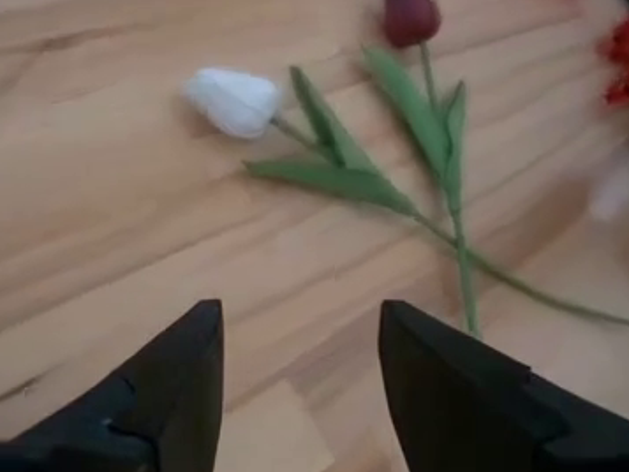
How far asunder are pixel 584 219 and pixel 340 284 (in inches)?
8.63

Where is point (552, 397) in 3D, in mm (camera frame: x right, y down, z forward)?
(28, 19, 71)

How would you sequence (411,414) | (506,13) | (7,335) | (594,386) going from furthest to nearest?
1. (506,13)
2. (594,386)
3. (7,335)
4. (411,414)

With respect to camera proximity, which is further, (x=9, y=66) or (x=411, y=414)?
(x=9, y=66)

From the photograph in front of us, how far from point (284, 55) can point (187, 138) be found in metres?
0.09

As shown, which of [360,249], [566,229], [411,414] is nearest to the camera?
[411,414]

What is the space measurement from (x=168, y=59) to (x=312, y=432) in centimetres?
19.7

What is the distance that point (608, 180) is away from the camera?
0.46 meters

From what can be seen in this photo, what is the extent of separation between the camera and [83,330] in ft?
0.72

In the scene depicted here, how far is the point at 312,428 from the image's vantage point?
25.4 centimetres

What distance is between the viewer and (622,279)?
414mm

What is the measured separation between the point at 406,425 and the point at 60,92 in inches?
8.90

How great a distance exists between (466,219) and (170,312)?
0.20 meters

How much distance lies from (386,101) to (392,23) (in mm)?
56

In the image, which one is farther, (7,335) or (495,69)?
(495,69)

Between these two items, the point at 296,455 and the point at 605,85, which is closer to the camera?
the point at 296,455

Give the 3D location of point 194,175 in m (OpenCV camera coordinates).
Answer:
(-0.058, -0.029, 0.272)

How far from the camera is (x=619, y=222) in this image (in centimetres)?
43.9

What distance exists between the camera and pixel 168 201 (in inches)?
10.20

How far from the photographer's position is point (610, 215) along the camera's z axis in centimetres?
43.7

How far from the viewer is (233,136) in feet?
0.95

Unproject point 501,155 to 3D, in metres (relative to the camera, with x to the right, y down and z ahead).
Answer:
(0.125, -0.054, 0.400)

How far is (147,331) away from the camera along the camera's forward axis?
232mm
